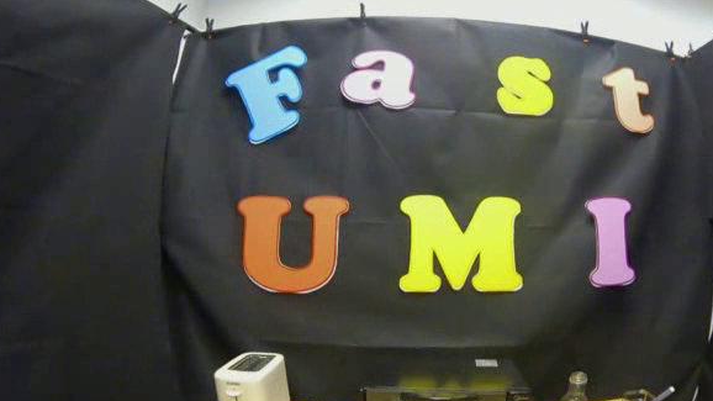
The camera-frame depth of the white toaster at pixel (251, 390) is 702 mm.
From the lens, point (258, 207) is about 1054 mm away.
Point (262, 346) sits 965 mm from the camera.
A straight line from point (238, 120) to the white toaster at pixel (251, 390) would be 838 mm long.
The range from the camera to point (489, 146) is 1048 mm.
